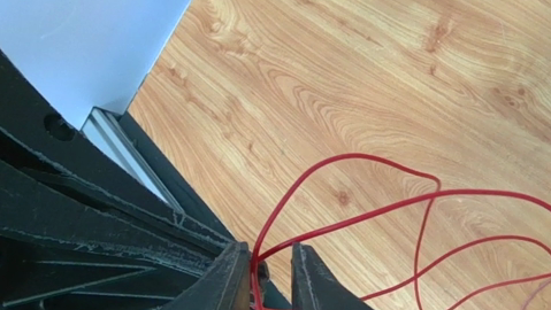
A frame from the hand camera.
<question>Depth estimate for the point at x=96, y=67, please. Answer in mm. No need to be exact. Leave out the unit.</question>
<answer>703</answer>
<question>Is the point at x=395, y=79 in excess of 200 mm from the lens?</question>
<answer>Yes.</answer>
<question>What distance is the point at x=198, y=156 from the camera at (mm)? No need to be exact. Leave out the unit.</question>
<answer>601</answer>
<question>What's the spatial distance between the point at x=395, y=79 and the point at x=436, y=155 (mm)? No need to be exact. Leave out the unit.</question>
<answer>85</answer>
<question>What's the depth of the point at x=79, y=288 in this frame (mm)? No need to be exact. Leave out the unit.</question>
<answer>150</answer>
